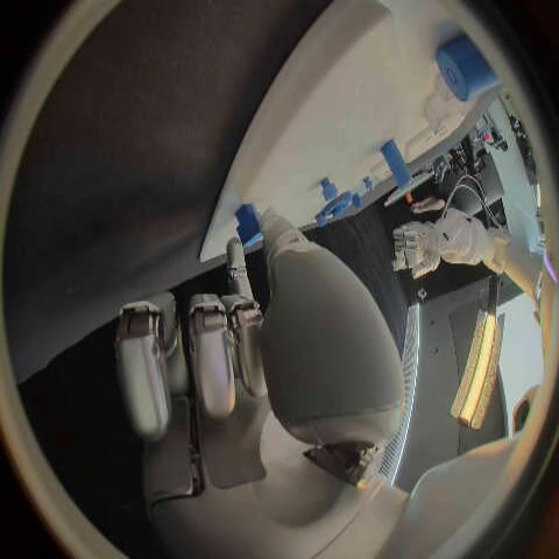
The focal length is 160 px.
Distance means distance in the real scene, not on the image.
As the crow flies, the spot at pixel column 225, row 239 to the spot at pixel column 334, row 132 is 0.135 m.
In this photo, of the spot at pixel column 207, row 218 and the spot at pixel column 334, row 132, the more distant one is the spot at pixel column 207, row 218.
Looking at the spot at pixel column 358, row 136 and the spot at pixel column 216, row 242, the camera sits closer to the spot at pixel column 358, row 136.
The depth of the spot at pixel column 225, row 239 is 0.167 m.
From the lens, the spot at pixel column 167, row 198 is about 0.078 m away.
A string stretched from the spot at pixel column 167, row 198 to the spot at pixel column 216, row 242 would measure 0.085 m.
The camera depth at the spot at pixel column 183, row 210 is 0.096 m.
